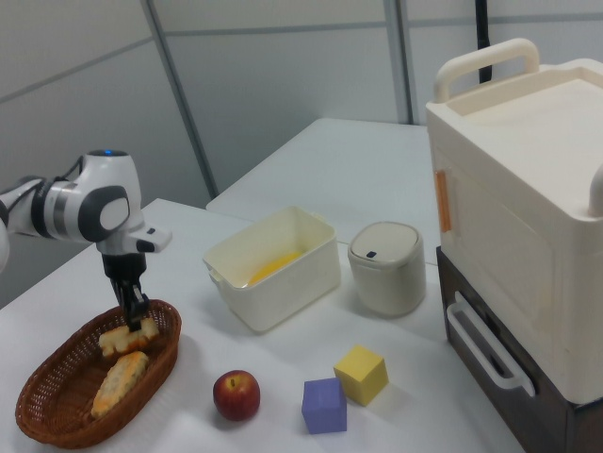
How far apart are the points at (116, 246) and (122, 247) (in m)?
0.01
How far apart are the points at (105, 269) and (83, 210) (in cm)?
19.1
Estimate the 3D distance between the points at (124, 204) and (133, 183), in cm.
5.3
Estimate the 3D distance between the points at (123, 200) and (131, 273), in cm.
15.8
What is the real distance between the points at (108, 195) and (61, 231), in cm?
9.3
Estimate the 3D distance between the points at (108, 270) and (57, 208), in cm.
18.3
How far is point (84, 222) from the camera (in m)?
0.89
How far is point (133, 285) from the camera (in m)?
1.06
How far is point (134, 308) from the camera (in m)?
1.05
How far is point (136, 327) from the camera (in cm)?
111.3
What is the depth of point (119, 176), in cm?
96.5
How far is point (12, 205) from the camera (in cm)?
89.2
